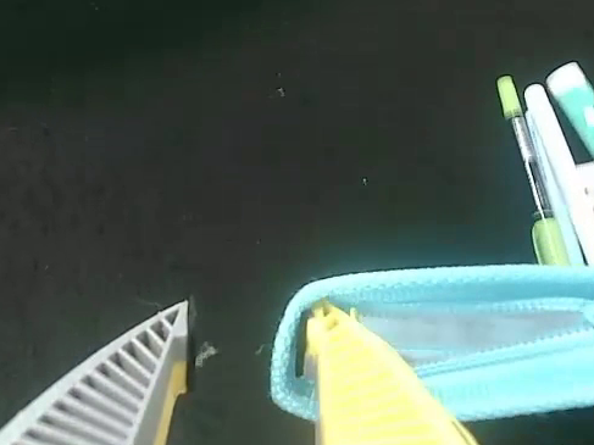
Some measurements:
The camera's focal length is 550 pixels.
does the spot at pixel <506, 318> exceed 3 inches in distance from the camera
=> yes
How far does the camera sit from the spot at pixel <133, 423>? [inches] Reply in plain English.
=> The depth of the spot at pixel <133, 423> is 3.6 inches.
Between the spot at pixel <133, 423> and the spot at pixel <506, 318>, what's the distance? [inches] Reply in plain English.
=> The estimated distance from the spot at pixel <506, 318> to the spot at pixel <133, 423> is 4.0 inches.
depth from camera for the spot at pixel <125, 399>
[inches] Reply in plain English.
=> The spot at pixel <125, 399> appears at a camera distance of 3.8 inches.
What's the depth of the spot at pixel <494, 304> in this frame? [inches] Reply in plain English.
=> The photo places the spot at pixel <494, 304> at a depth of 6.0 inches.
